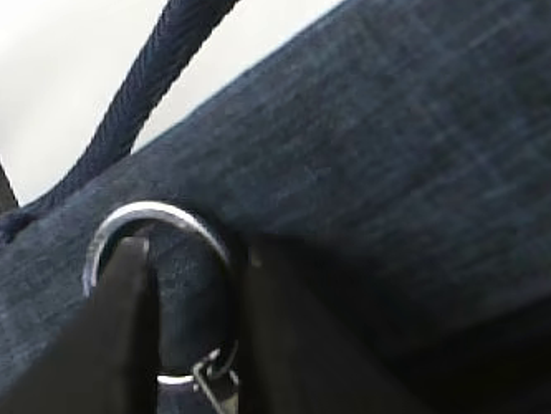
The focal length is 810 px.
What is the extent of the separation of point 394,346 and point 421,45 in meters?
0.04

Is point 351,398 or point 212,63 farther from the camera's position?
point 212,63

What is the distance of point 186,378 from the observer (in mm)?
117

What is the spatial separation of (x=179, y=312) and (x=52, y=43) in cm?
33.6

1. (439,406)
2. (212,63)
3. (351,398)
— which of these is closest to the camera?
(351,398)

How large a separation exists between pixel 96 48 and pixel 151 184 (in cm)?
30.1

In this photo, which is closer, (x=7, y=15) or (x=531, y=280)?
(x=531, y=280)

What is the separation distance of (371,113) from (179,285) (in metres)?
0.04

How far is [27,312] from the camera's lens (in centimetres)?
13.3

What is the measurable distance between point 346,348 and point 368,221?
2.3cm

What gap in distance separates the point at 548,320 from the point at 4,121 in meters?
0.39

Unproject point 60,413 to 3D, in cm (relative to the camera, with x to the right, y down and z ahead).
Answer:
(-2.0, 1.9, 7.6)

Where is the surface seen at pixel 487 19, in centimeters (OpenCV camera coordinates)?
(2.5, -2.2, 9.7)

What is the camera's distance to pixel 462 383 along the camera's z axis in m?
0.11

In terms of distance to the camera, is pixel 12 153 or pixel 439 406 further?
pixel 12 153

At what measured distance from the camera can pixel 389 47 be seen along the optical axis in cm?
10.2

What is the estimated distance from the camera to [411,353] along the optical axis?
10.9 cm

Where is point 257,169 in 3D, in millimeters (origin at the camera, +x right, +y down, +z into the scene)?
(-3, -5, 113)

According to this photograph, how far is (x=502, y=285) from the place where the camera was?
0.10 meters

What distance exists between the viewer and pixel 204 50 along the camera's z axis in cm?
36.5

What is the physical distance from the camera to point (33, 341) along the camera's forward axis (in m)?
0.13

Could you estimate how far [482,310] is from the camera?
103mm

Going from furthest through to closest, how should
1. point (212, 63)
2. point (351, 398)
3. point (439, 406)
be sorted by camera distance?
1. point (212, 63)
2. point (439, 406)
3. point (351, 398)
